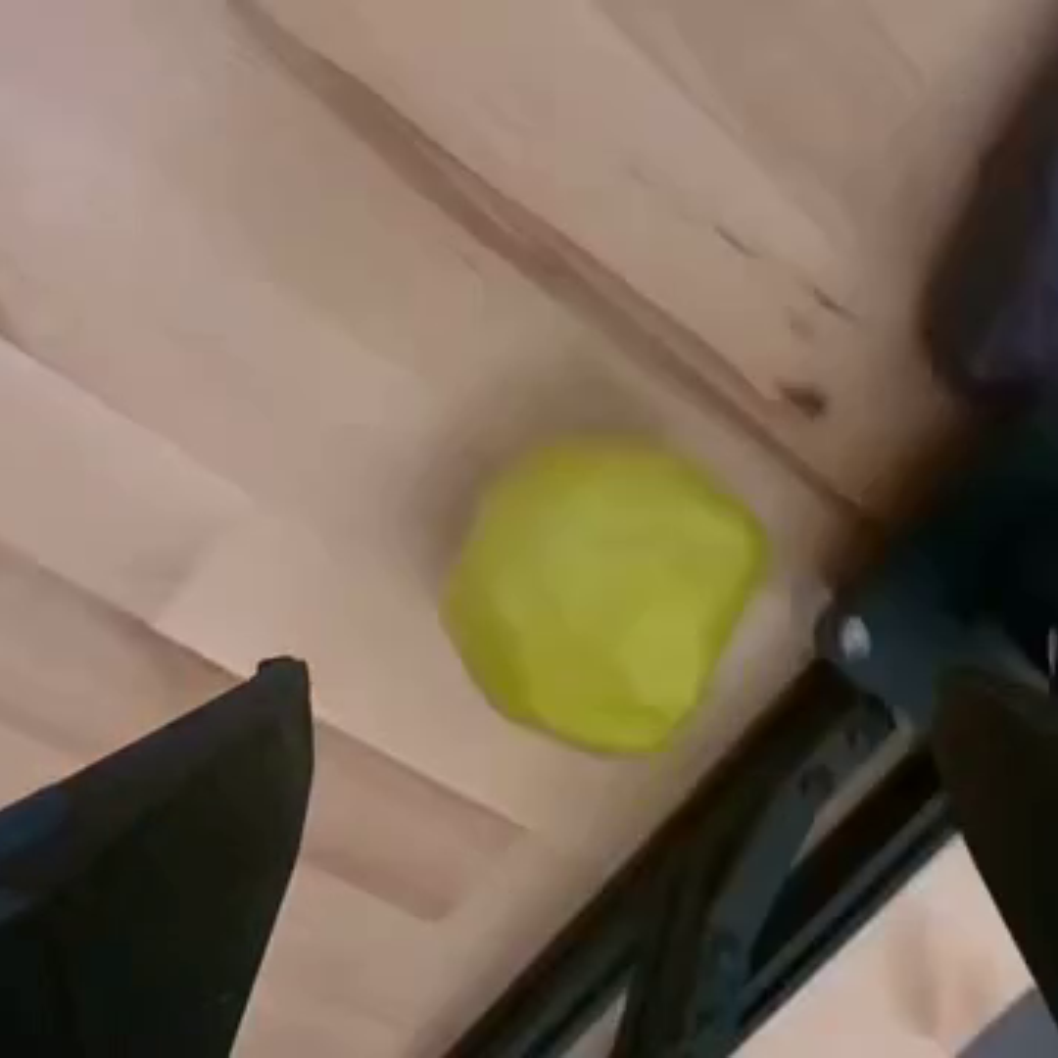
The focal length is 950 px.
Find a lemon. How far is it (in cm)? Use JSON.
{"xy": [606, 592], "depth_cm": 20.4}
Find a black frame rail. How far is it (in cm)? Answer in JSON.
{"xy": [718, 839], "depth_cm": 28.6}
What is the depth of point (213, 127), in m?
0.21
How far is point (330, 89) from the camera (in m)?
0.21
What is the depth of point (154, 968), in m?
0.07
